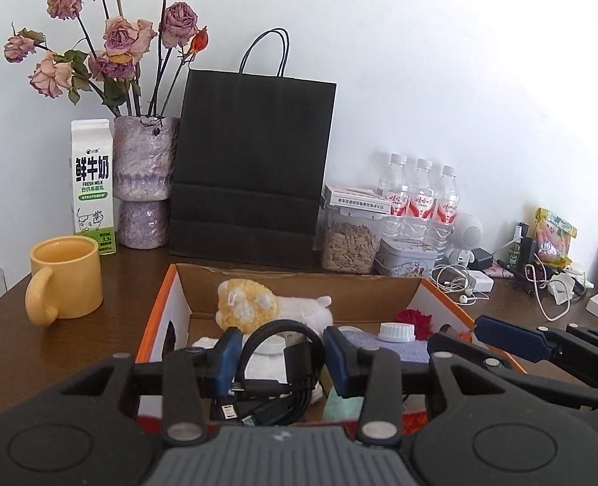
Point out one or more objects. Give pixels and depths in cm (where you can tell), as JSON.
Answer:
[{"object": "orange-edged cardboard box", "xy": [161, 307], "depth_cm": 26.9}, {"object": "coiled black cable", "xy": [281, 356]}]

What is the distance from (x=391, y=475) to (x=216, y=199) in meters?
0.54

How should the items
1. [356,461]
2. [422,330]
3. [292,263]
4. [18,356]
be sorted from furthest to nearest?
[292,263], [422,330], [18,356], [356,461]

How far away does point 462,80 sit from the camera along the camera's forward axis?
61.4cm

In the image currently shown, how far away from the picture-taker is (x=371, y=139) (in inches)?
25.32

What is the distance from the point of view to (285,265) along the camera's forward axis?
0.58 m

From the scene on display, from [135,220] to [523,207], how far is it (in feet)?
2.96

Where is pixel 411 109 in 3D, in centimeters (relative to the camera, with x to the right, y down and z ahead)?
(23.6, -27.8, 62.9)

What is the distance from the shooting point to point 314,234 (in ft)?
1.88

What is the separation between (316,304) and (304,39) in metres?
0.51

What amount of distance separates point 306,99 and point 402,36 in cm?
29.3

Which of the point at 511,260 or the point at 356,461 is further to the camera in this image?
the point at 511,260

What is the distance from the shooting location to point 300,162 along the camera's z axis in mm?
535

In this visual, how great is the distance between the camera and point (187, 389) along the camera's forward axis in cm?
7.1

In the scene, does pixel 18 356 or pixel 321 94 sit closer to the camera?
pixel 18 356

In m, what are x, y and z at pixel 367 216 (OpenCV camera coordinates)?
(0.116, -0.046, 0.554)

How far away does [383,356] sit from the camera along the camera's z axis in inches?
3.76

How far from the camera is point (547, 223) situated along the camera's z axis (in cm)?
71.4
